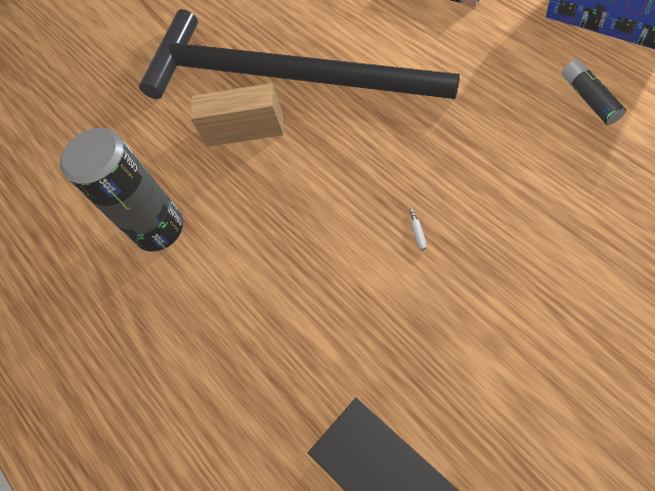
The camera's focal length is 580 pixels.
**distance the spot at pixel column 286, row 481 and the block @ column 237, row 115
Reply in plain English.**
The vector from the spot at pixel column 286, row 481 to the block @ column 237, row 115 has a length of 0.338 m.

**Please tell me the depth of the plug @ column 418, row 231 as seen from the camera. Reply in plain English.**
The distance from the camera to the plug @ column 418, row 231 is 0.521 m.

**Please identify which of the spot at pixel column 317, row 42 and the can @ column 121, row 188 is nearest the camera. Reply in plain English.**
Between the spot at pixel column 317, row 42 and the can @ column 121, row 188, the one that comes first in depth is the can @ column 121, row 188.

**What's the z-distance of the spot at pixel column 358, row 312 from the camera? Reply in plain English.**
The depth of the spot at pixel column 358, row 312 is 0.506 m.

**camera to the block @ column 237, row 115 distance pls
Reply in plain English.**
The block @ column 237, row 115 lies at roughly 0.569 m from the camera.

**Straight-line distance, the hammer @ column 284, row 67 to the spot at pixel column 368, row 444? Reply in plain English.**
As the crow flies, the hammer @ column 284, row 67 to the spot at pixel column 368, row 444 is 0.391 m.

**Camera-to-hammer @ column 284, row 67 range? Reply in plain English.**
From where the picture was taken, the hammer @ column 284, row 67 is about 0.613 m away.

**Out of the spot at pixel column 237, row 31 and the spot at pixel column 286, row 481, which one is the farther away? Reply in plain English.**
Comparing the spot at pixel column 237, row 31 with the spot at pixel column 286, row 481, the object at greater depth is the spot at pixel column 237, row 31.

